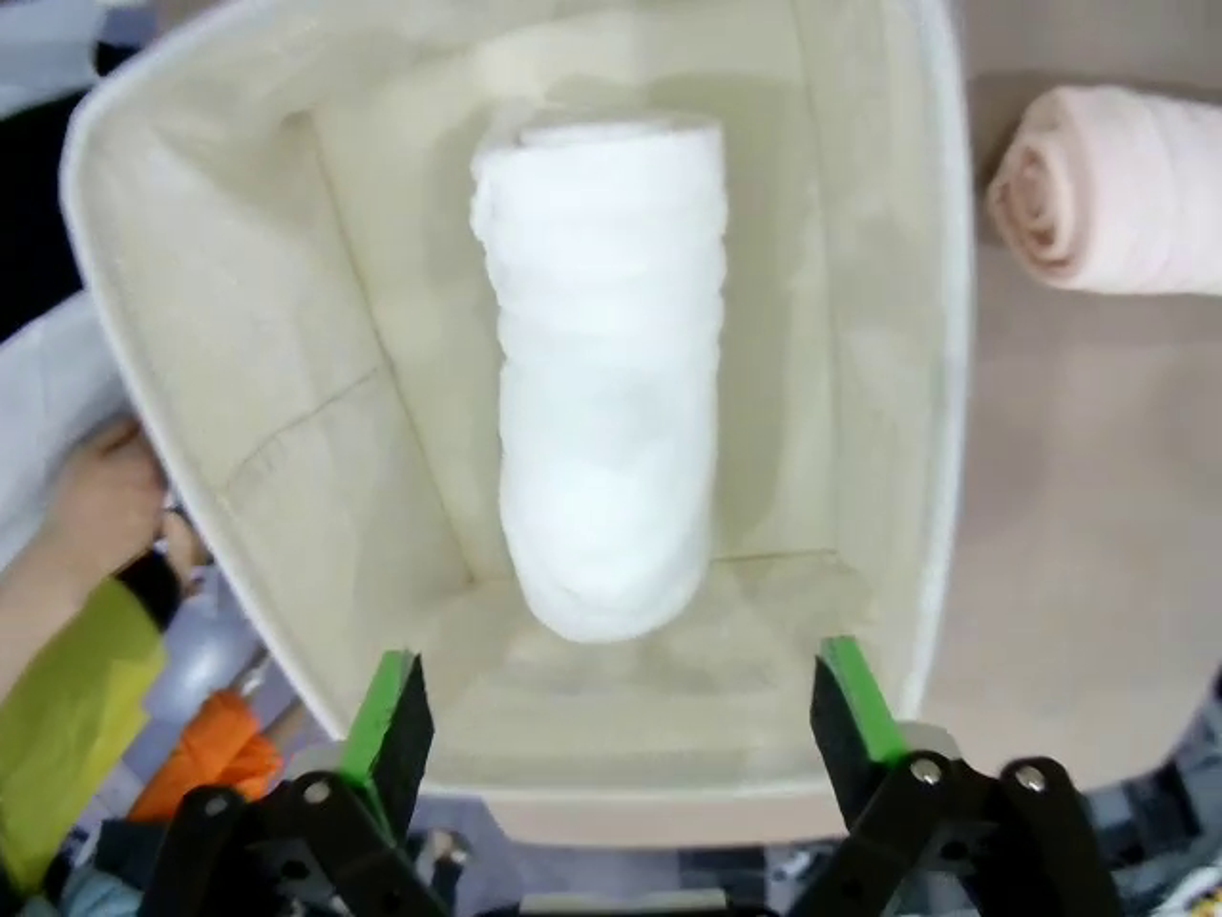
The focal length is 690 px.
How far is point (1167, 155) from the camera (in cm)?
16.0
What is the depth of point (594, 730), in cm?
27.4
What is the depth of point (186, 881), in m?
0.067
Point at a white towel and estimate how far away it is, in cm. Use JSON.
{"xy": [602, 383], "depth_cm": 21.8}
